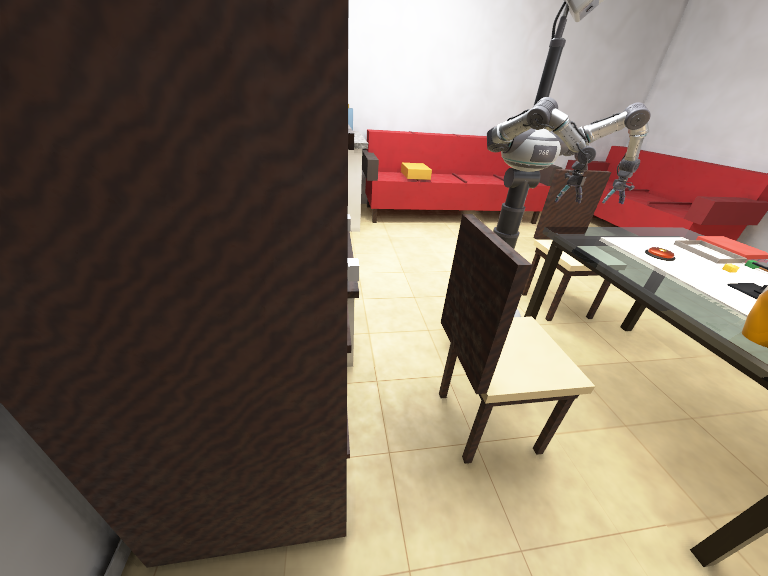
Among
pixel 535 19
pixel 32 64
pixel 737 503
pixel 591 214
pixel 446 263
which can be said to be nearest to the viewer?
pixel 32 64

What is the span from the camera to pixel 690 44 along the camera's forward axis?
12.163ft

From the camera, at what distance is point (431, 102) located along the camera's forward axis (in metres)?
3.865

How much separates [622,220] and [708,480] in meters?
3.212

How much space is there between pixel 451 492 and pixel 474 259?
36.49 inches

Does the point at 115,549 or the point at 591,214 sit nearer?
the point at 115,549

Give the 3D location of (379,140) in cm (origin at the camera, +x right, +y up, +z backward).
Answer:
(-5.4, 176.3, -372.7)

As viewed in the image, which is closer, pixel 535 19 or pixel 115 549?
pixel 115 549

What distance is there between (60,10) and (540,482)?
5.781ft

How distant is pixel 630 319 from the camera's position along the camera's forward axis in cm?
218.6

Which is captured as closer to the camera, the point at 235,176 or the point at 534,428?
the point at 235,176

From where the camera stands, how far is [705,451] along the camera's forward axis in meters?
1.463

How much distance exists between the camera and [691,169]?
3487 mm

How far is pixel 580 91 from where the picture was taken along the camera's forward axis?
406.2 centimetres

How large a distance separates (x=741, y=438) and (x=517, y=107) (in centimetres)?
397.7

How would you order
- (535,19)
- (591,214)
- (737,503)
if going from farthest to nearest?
(535,19), (591,214), (737,503)

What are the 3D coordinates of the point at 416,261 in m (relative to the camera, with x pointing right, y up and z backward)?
(0.309, 0.252, -2.963)

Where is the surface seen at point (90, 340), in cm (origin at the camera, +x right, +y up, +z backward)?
(-50.0, -8.9, -53.1)

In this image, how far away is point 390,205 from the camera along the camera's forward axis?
3.676 meters

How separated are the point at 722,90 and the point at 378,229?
159.92 inches

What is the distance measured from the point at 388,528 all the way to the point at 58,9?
56.91 inches

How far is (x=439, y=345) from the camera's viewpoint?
1972 millimetres

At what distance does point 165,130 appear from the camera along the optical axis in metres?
0.391
